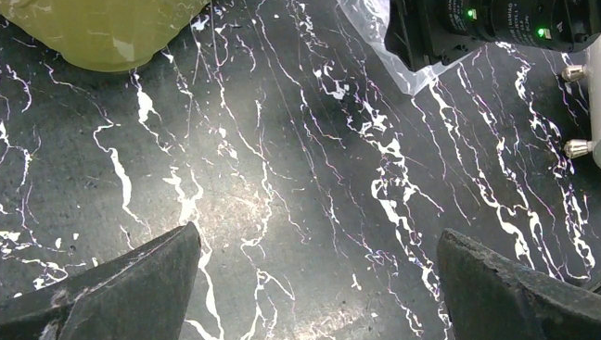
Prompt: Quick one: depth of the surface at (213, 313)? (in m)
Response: approx. 0.319 m

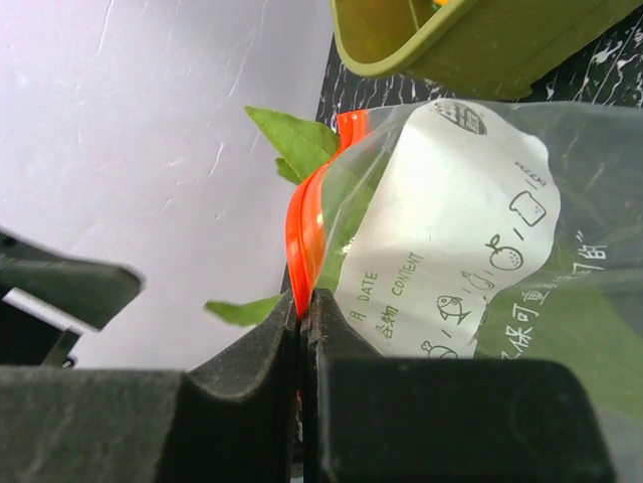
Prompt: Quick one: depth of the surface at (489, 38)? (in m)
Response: approx. 0.308 m

